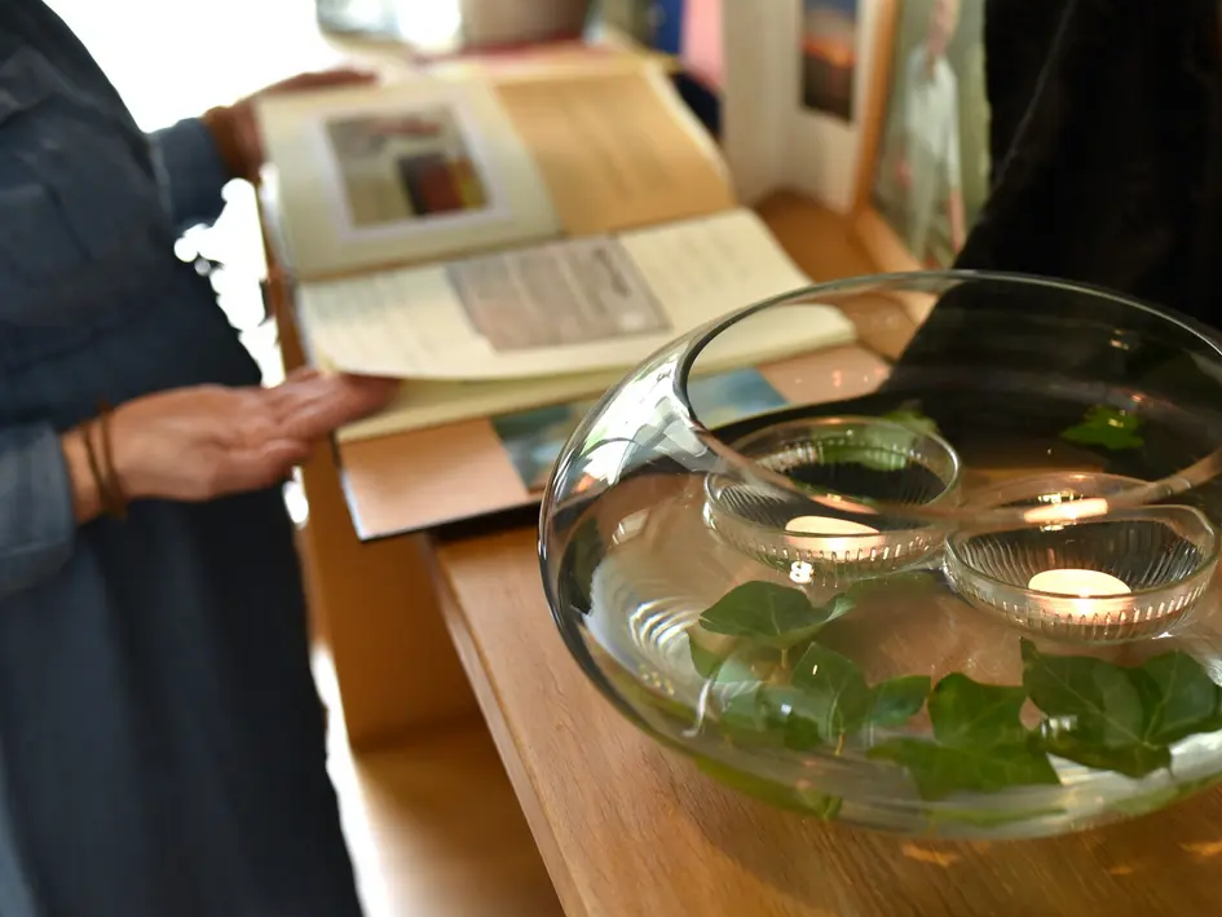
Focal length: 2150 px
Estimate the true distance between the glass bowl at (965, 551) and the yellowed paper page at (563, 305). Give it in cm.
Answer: ~37.7 centimeters
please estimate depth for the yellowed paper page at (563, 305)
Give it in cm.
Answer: ~107.3 centimeters
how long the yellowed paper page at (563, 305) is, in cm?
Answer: ~25.3 centimeters
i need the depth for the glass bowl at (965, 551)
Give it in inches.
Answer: ~29.9 inches
